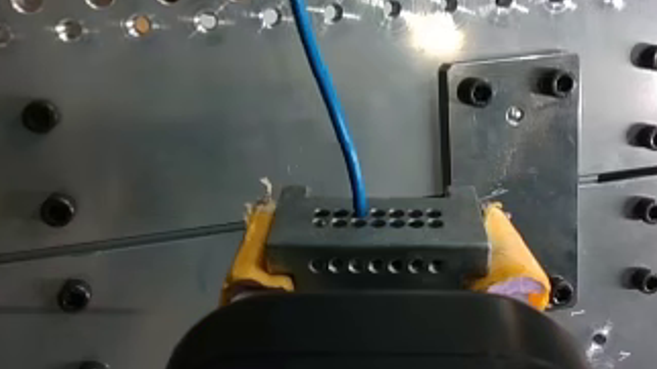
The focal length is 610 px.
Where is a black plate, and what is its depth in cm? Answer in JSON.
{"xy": [513, 157], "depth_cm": 22.1}
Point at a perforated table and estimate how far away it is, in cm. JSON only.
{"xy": [86, 115], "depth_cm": 19.1}
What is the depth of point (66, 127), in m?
0.191
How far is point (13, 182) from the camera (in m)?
0.191
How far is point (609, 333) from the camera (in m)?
0.254
